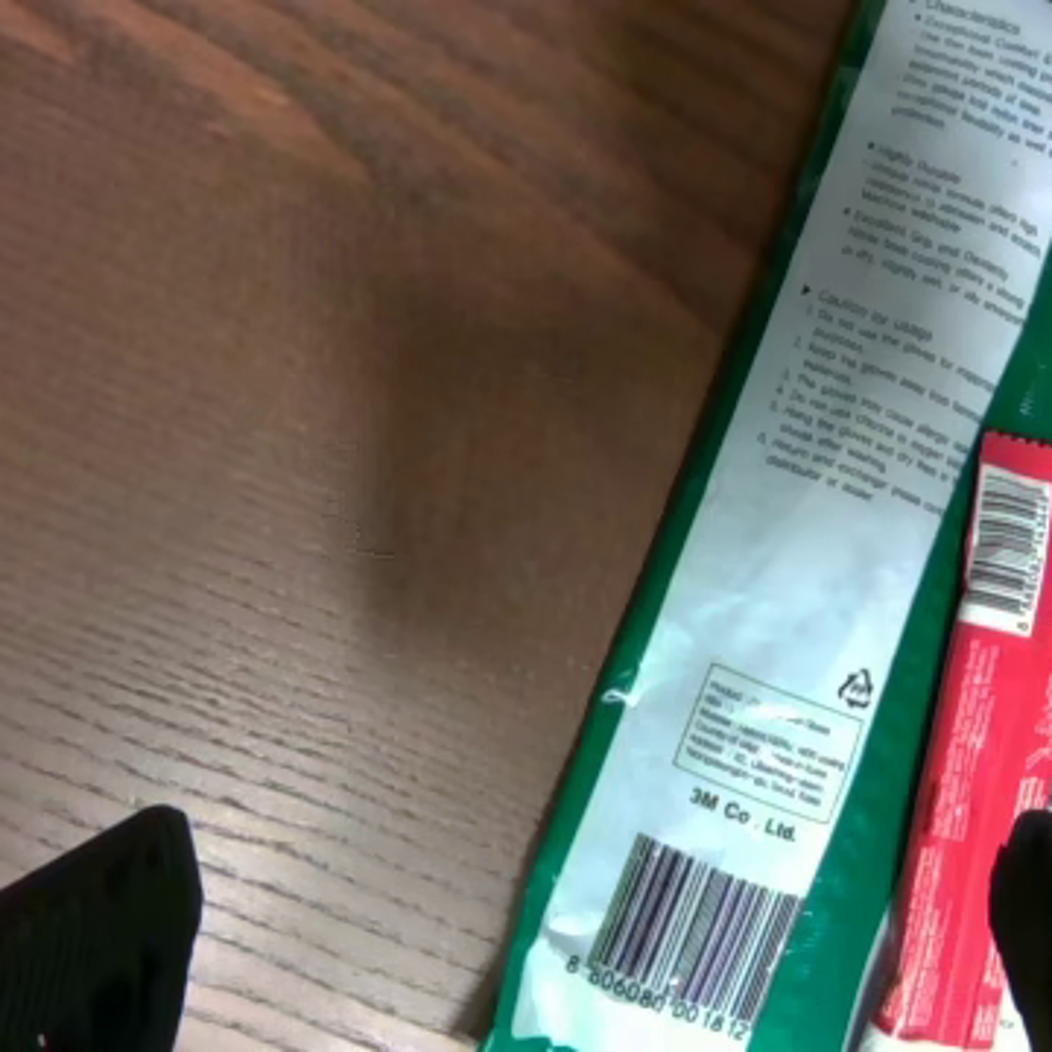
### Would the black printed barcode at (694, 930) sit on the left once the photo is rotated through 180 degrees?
Yes

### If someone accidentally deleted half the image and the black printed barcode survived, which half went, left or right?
Left

